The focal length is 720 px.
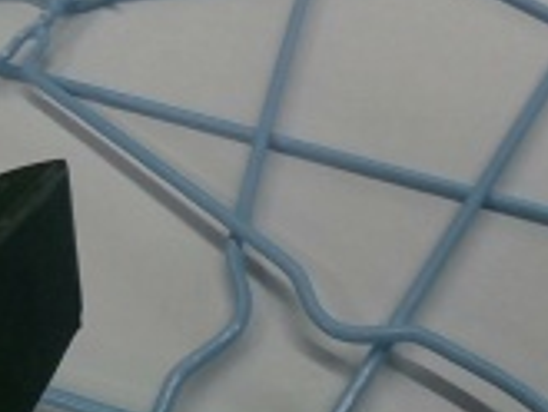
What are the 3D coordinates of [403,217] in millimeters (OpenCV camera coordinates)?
(38, 3, 214)

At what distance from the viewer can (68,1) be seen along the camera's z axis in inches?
11.20

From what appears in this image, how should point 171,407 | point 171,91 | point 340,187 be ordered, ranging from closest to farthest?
point 171,407, point 340,187, point 171,91

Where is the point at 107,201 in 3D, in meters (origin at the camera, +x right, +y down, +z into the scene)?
(-0.052, -0.002, 0.229)

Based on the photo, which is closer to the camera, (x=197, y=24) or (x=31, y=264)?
(x=31, y=264)

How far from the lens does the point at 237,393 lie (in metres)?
0.19

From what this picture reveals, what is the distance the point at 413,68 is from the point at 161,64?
0.09 metres

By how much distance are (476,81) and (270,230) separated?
0.290 feet

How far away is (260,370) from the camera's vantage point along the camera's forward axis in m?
0.19

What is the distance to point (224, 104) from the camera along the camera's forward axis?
0.809 feet

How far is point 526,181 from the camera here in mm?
216

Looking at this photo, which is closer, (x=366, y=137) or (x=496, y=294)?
(x=496, y=294)

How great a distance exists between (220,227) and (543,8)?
0.466 ft

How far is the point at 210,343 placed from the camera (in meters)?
0.20

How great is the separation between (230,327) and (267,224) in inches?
1.37

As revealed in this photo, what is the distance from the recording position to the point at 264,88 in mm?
249

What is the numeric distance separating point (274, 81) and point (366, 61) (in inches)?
1.32

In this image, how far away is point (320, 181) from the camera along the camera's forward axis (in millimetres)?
224

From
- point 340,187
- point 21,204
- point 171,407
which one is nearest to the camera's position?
point 21,204

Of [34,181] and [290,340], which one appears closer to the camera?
[34,181]

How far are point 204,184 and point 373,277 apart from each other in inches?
2.44

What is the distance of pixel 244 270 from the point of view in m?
0.21

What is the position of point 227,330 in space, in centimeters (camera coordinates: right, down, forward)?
(-1.2, 3.3, 19.8)
